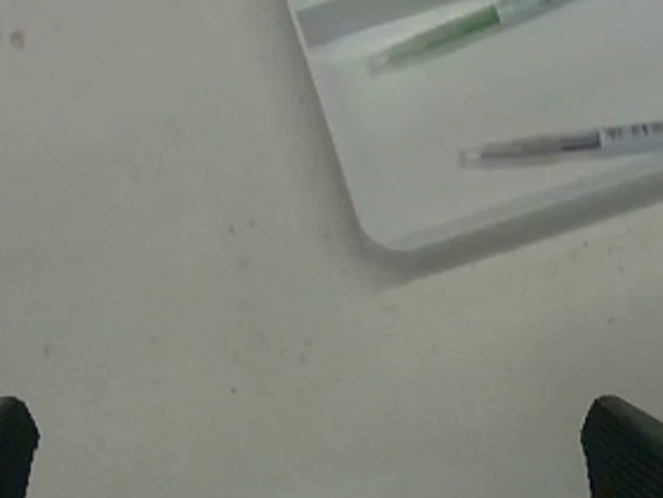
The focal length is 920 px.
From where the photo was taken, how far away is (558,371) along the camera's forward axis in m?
0.349

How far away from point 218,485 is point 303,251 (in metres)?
0.096

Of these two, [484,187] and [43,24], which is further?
[43,24]

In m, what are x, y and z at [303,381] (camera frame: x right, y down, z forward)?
(-0.011, 0.051, 0.355)

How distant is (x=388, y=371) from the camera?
1.159 ft

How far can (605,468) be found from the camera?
0.449 ft

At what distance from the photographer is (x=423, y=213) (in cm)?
36.4

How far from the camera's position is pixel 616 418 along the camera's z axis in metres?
0.133

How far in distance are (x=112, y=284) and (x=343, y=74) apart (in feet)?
0.412

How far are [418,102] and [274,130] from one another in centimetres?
5.9

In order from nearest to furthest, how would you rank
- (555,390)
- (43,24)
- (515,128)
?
(555,390) → (515,128) → (43,24)

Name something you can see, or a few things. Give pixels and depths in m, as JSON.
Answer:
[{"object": "grey pen", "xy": [652, 133], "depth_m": 0.358}]

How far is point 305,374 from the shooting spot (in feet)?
1.165

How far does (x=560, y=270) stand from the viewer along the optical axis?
357 mm

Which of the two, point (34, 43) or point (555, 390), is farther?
point (34, 43)

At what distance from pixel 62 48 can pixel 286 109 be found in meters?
0.099

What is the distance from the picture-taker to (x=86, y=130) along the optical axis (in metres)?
0.383

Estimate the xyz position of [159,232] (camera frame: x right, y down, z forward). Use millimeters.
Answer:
(-69, -6, 371)
